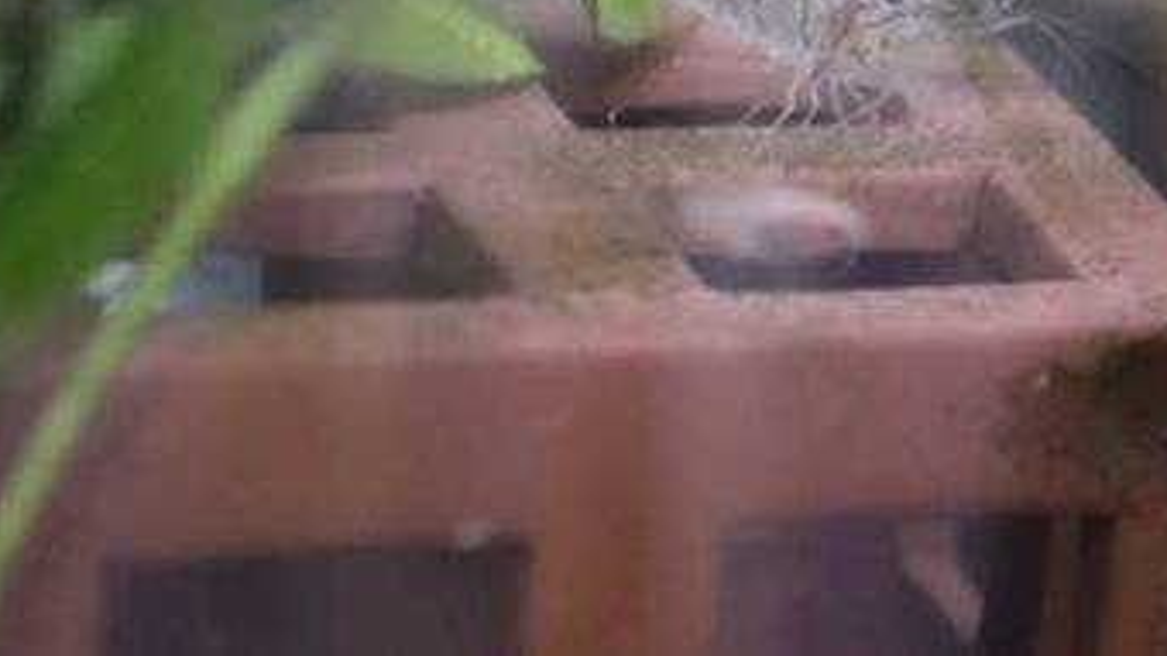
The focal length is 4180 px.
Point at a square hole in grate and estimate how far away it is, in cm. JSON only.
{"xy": [863, 231], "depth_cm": 34.2}
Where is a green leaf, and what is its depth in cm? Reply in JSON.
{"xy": [73, 170], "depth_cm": 26.4}
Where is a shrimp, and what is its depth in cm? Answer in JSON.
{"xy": [832, 8], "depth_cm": 37.5}
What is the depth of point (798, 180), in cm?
34.4
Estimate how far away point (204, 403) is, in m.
0.297
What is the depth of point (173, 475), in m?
0.297
